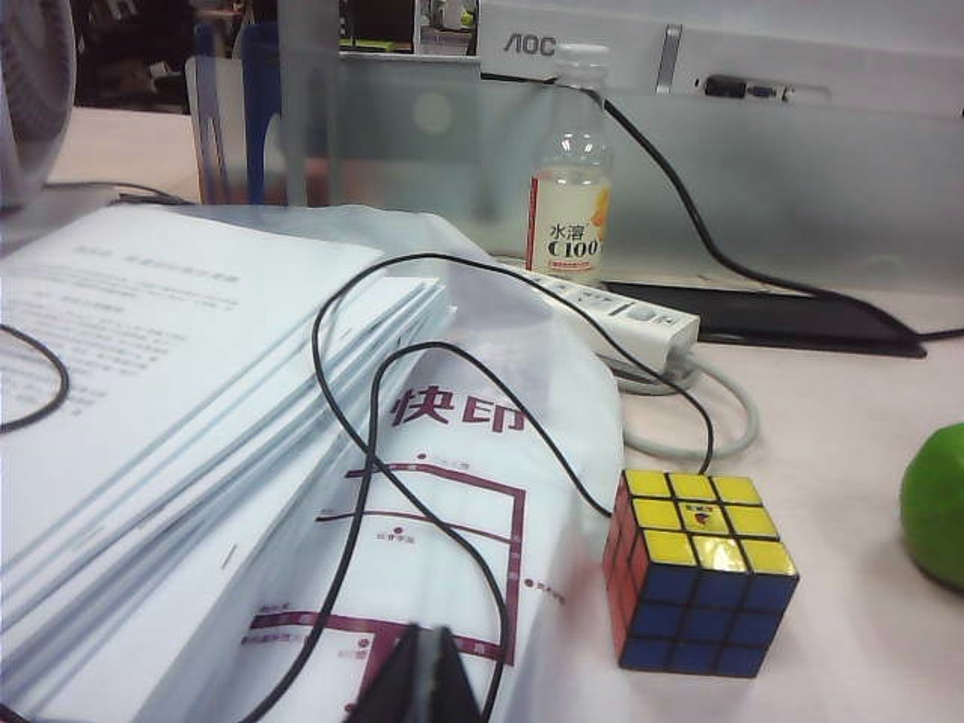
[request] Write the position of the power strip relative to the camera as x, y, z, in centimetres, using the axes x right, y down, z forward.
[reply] (10.8, -1.9, 45.5)
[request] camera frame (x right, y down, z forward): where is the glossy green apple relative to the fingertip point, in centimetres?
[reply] (21.2, 2.1, 22.5)
